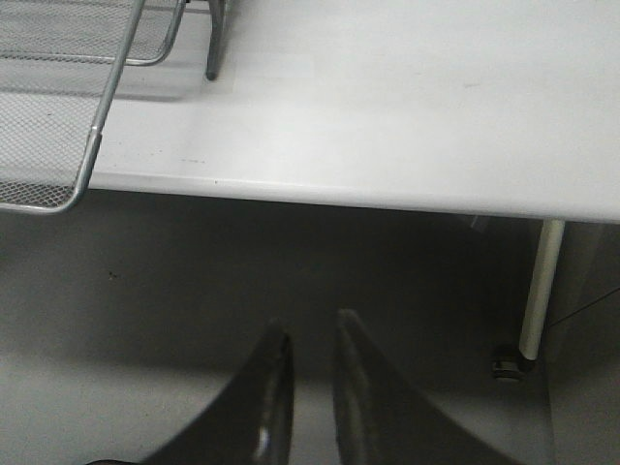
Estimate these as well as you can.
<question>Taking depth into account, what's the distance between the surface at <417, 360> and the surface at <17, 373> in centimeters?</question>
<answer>About 89.3 cm</answer>
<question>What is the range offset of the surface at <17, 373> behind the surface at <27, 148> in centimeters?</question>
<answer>About 65.2 cm</answer>
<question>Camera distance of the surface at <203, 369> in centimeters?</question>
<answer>About 107.4 cm</answer>
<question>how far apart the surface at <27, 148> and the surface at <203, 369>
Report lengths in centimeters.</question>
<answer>About 76.0 cm</answer>
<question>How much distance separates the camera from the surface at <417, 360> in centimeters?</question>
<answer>About 106.6 cm</answer>
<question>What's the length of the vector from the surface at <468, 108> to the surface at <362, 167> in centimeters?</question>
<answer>About 11.7 cm</answer>
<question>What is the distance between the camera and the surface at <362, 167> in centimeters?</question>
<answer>About 41.4 cm</answer>
